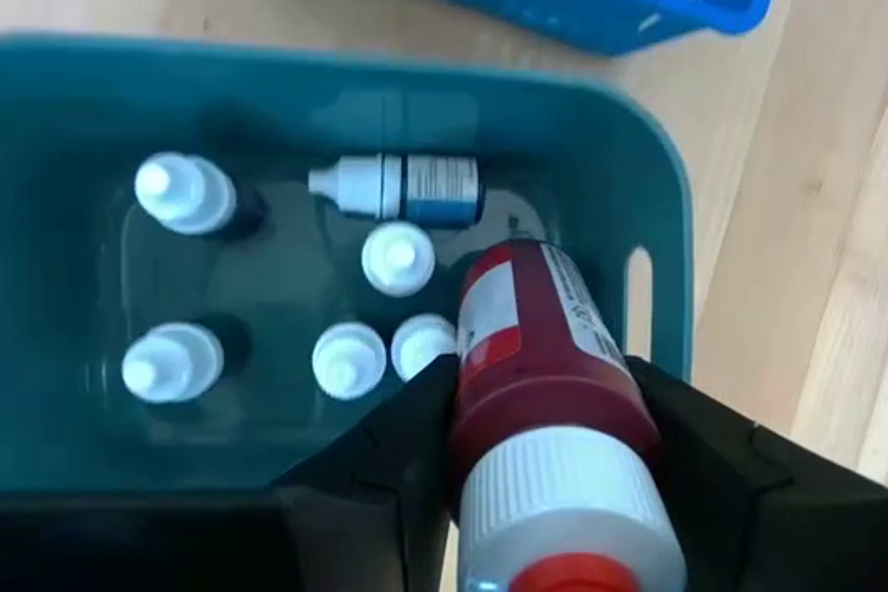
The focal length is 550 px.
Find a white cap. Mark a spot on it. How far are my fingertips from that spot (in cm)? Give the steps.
Where the fingertips would meet: pixel (545, 381), depth ≈ 10.9 cm
White cap: pixel (348, 352), depth ≈ 12.6 cm
Ahead = object depth - fingertip depth = 12.6 - 10.9 = 1.7 cm
Right of the fingertips ≈ -4.4 cm
Down from the fingertips ≈ -0.4 cm
Straight-line distance = √(ahead² + right² + down²) = √(1.7² + (-4.4)² + (-0.4)²) = 4.7 cm
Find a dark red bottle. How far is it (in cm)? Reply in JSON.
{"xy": [546, 377], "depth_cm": 7.7}
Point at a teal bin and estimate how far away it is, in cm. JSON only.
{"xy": [77, 104], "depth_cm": 11.3}
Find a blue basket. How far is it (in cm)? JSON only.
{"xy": [607, 22], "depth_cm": 14.5}
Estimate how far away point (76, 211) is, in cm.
13.8
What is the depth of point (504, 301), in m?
0.105
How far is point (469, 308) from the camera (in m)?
0.114
